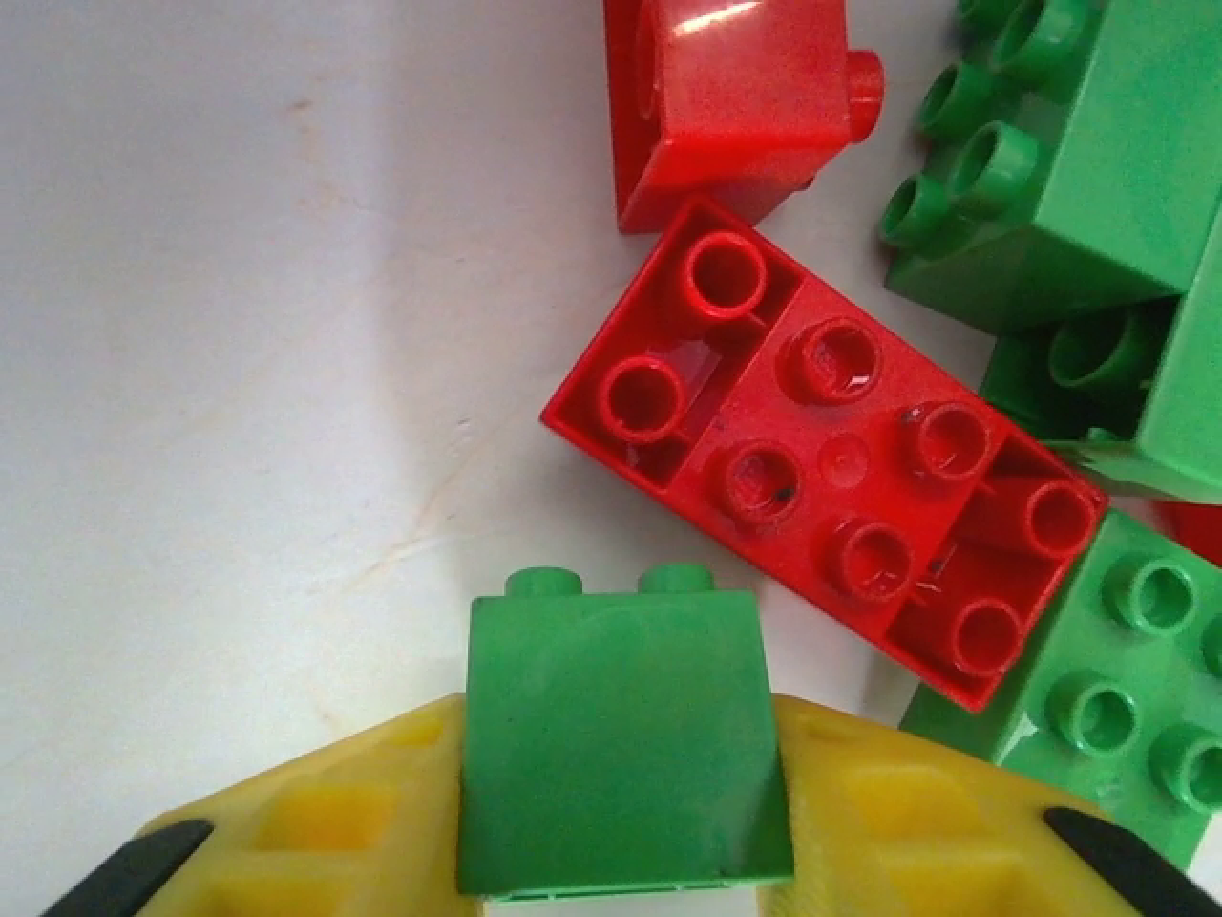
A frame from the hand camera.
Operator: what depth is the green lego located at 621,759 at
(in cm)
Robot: 7.5 cm, roughly.
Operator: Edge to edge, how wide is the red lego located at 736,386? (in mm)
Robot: That'd be about 31 mm.
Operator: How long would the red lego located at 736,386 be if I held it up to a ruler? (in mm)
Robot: It's about 62 mm long.
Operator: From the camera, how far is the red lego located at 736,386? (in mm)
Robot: Somewhere near 83 mm.
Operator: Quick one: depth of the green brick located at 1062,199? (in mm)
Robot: The green brick located at 1062,199 sits about 76 mm away.
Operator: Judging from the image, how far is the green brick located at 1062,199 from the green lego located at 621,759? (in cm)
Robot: They're about 7.2 cm apart.
